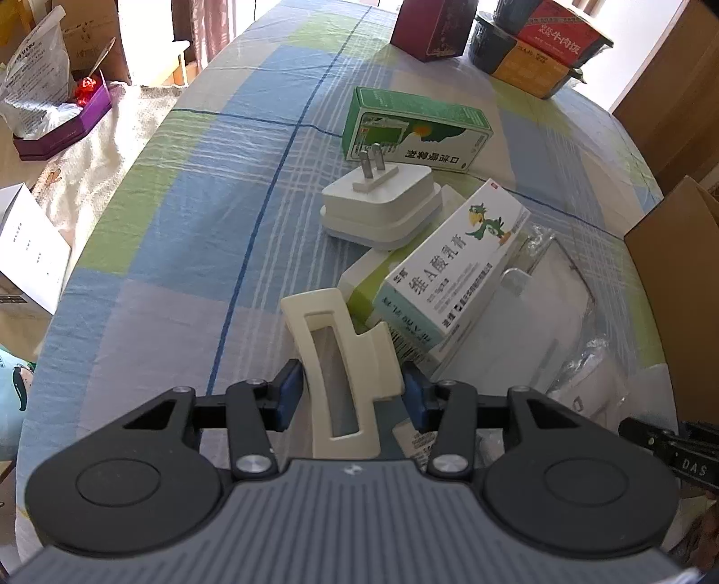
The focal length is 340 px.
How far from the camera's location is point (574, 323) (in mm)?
181

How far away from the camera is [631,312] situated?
0.853 feet

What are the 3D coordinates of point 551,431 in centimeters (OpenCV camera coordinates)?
(4.7, 3.4, 6.4)

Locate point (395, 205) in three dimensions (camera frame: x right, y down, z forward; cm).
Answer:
(2.3, -4.5, 17.8)

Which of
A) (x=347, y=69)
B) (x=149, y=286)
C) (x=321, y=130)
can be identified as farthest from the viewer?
(x=347, y=69)

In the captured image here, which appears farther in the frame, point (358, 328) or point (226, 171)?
point (226, 171)

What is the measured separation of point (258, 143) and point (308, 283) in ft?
0.436

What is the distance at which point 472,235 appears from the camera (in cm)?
17.9

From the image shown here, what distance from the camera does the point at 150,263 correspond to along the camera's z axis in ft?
0.605

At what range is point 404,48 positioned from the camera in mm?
382

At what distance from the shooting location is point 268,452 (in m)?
0.066

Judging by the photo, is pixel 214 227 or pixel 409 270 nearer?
pixel 409 270

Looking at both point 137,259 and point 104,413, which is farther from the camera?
point 137,259

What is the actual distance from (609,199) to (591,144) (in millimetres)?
140

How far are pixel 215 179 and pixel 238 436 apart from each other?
0.671ft

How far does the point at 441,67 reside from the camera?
38.7 cm

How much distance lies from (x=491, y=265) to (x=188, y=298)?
173 millimetres

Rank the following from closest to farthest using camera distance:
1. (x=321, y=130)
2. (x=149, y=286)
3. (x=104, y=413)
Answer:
(x=104, y=413)
(x=149, y=286)
(x=321, y=130)

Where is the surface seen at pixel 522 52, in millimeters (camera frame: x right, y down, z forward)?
(245, -342, 350)

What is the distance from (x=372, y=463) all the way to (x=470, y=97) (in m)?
0.434

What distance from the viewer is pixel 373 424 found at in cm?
14.2

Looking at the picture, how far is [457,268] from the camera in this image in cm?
16.5

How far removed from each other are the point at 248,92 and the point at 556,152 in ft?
1.234
